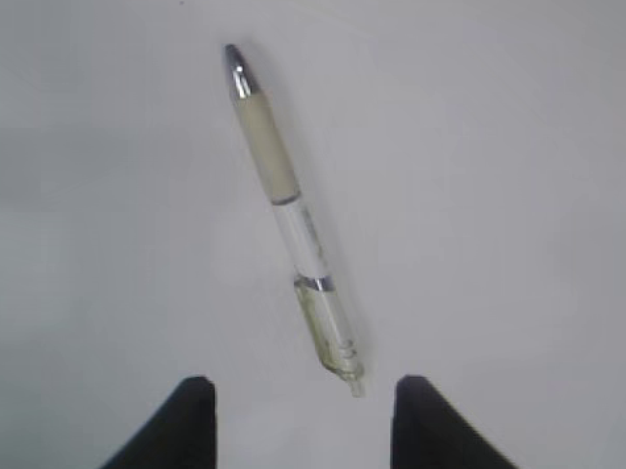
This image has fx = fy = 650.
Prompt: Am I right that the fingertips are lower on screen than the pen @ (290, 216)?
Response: yes

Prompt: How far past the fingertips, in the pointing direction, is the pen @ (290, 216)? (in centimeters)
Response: around 12.1 centimeters

